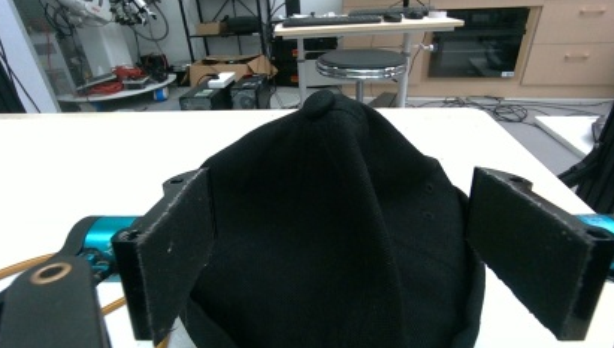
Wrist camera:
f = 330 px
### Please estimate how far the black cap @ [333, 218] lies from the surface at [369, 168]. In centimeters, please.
Looks like 3.6 cm.

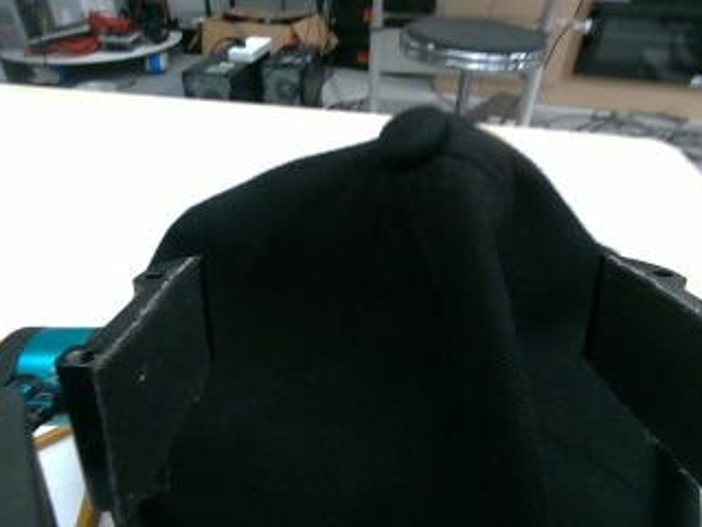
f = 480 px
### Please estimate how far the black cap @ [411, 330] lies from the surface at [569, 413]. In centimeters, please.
Looks like 5.4 cm.

